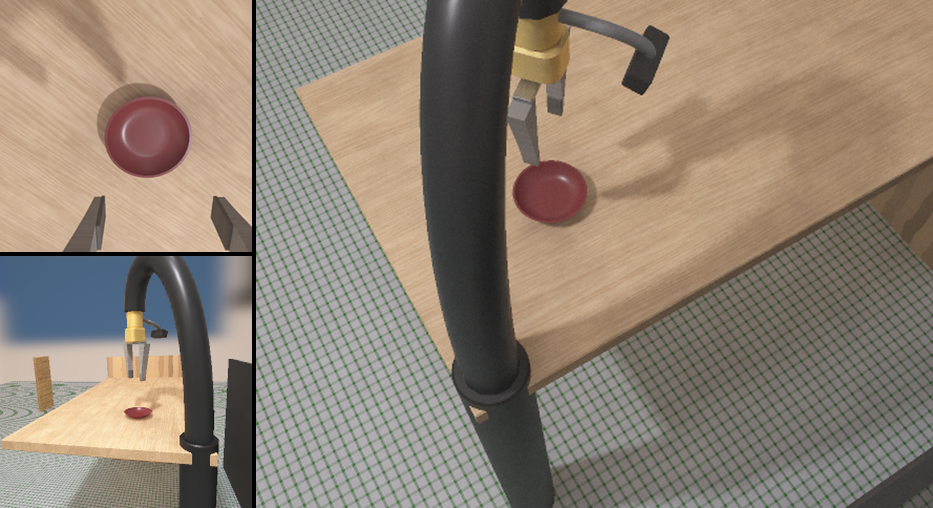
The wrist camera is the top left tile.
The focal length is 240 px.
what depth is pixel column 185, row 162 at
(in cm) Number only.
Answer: 29.6
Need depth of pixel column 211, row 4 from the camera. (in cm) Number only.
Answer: 23.9
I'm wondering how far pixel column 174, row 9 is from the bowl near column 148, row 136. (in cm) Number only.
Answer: 13.7
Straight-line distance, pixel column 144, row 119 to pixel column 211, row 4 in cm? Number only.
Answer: 13.4
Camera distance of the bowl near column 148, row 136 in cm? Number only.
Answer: 28.2
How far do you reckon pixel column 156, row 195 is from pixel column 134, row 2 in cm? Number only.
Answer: 22.8
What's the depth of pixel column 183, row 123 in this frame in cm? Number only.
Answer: 26.3
